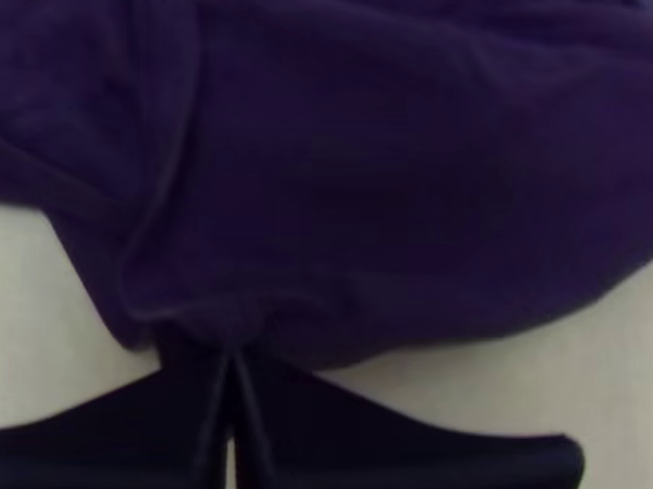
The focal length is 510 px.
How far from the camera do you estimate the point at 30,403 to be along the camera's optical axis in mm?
139

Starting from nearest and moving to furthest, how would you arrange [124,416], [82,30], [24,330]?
[124,416] < [24,330] < [82,30]

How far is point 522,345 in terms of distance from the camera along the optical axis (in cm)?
21.0

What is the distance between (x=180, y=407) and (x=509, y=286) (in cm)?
16.6

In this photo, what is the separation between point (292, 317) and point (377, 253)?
0.133ft

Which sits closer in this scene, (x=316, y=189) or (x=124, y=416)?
(x=124, y=416)

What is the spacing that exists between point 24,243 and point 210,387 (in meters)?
0.112

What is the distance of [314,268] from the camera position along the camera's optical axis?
6.96 inches

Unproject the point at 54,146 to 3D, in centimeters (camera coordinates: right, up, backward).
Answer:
(-9.0, 3.3, -15.2)

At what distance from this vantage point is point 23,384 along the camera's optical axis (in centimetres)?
13.9

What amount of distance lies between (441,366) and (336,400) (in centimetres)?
13.2

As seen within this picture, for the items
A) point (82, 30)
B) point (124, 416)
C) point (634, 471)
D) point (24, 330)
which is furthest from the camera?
point (634, 471)

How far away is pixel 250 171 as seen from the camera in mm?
173

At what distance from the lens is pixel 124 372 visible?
0.500 feet

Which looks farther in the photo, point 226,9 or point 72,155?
point 226,9

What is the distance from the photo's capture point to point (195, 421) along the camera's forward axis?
0.204 ft

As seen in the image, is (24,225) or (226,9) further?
(226,9)

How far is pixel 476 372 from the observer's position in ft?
0.652

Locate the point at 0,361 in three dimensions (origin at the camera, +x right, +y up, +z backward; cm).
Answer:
(-10.3, -4.0, -13.8)

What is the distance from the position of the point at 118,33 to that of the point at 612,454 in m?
0.296

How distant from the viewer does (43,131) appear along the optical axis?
15.2 cm

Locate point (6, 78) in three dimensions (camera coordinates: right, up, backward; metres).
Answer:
(-0.115, 0.062, -0.154)

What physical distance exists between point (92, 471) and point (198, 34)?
0.166m
